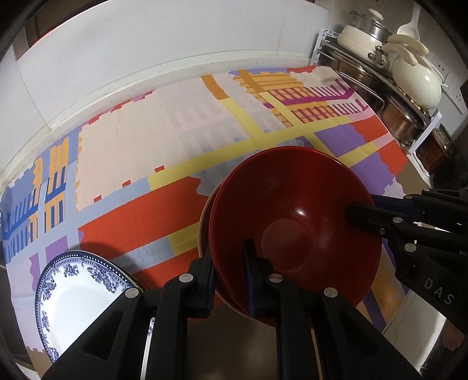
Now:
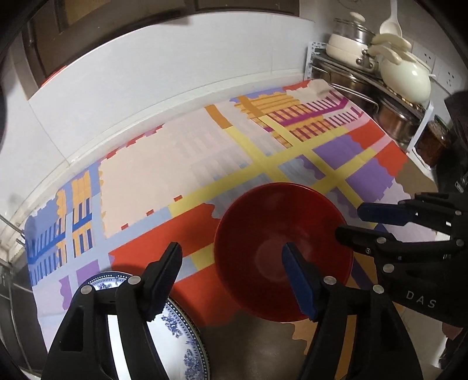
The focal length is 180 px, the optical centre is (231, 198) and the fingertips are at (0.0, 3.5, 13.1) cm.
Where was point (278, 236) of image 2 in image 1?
[281, 214]
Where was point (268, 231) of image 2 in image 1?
[270, 208]
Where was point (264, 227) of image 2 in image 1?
[266, 203]
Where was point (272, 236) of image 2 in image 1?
[275, 214]
